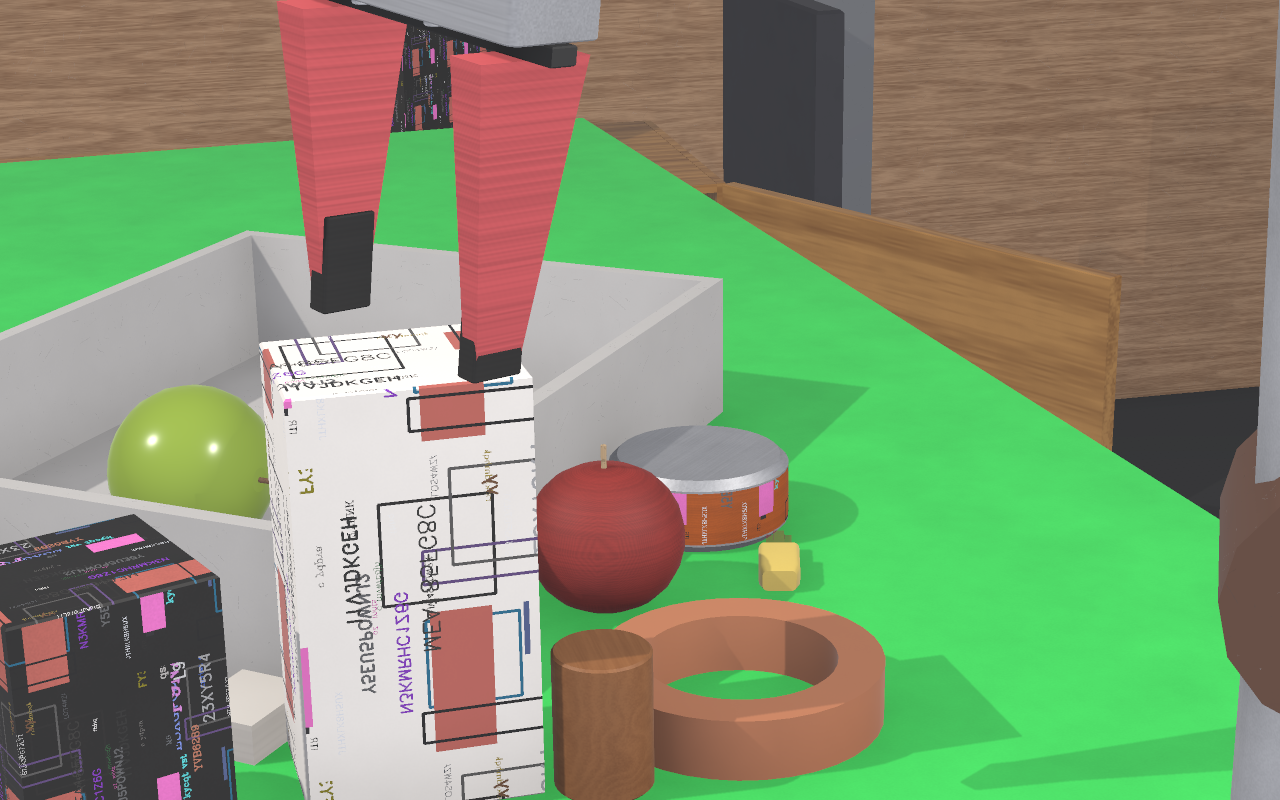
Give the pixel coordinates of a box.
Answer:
(404,568)

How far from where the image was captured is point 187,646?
27.46 inches

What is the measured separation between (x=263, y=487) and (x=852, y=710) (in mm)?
317

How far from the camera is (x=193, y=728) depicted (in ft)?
2.317

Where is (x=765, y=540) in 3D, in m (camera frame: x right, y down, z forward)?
(0.058, 0.065, 1.038)

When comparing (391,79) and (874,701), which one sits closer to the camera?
(391,79)

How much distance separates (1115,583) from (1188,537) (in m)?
0.069

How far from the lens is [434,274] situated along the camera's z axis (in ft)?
4.114

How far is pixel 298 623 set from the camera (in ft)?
2.504

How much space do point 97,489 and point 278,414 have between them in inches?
14.94

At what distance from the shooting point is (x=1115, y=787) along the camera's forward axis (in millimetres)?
809

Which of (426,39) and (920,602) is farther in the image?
(426,39)

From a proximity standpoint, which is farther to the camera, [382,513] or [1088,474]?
[1088,474]

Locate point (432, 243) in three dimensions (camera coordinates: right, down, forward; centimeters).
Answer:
(-14.6, -11.0, 157.3)

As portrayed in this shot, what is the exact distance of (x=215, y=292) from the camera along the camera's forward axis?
1270 mm

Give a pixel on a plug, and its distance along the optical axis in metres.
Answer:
(779, 563), 0.982 metres

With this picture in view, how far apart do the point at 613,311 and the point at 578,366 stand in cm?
17.0

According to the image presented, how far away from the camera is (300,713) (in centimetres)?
78.9

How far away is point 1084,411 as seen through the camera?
1.724 m
